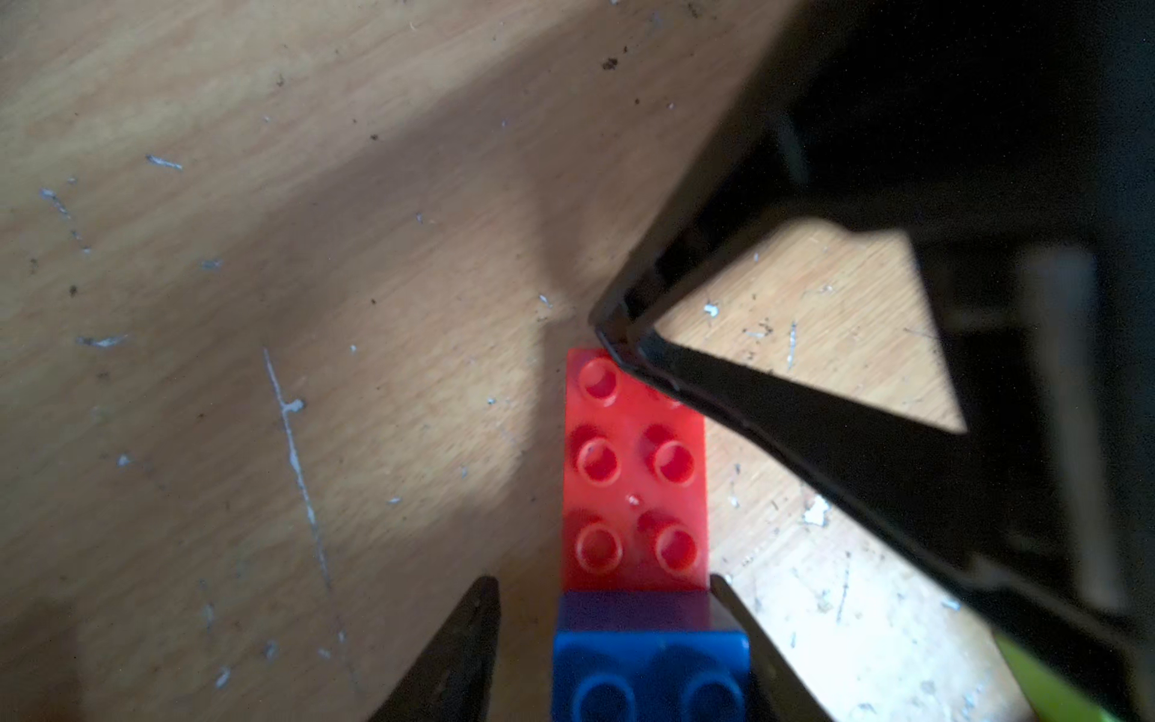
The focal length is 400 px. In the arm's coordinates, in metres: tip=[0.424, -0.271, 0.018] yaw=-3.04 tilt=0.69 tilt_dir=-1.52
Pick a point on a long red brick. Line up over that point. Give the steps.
Long red brick: at (633, 475)
Spot straight below the gripper: (590, 594)
Offset right in the image ≈ 0.009 m
Offset up in the image ≈ 0.026 m
Image right, in the arm's axes = (cos(yaw), sin(yaw)) = (cos(-3.04), sin(-3.04)) = (-0.995, -0.101)
Image up, in the arm's axes = (-sin(yaw), cos(yaw)) = (0.101, -0.995)
Move = offset right * image right + offset up * image up = 0.009 * (-0.995, -0.101) + 0.026 * (0.101, -0.995) = (-0.006, -0.027) m
Target = tip + move = (0.424, -0.271) + (-0.006, -0.027) = (0.418, -0.298) m
Distance to move = sqrt((-0.006)^2 + (-0.027)^2) = 0.028 m
Lined up to begin with (within 0.02 m)? 0.028 >= 0.02, so no
